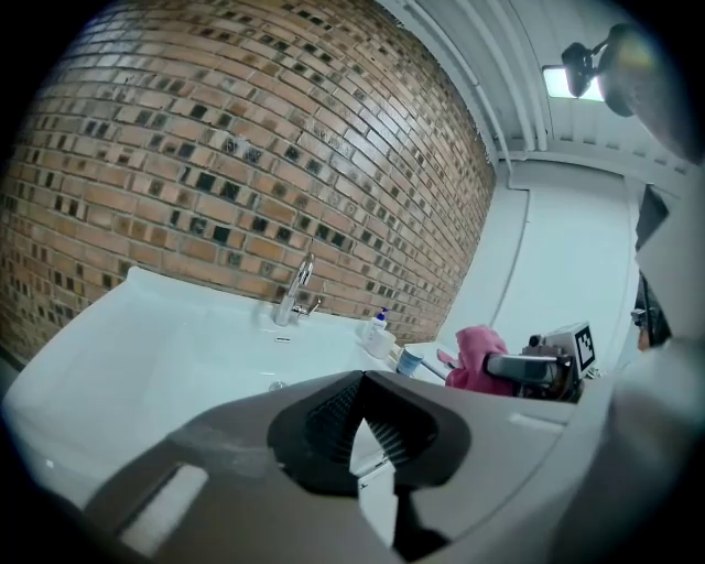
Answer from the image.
Question: What's the camera's distance to the faucet at [285, 310]? Use inches. Leave out the unit.
Answer: 19.5

Question: What's the camera's distance to the cloth at [476, 356]? Use inches. Leave out the unit.
Answer: 6.5

Question: What's the camera's distance to the spot at [448, 263]? Use inches. Leave out the unit.
Answer: 40.4

Question: What's the camera's distance to the spot at [279, 273]? Use inches. Leave out the unit.
Answer: 20.5

Question: What's the camera's distance to the spot at [323, 220]? Use inches. Leave out the unit.
Answer: 21.1

Question: What's the camera's distance to the spot at [322, 138]? Use inches. Leave out the unit.
Answer: 16.9

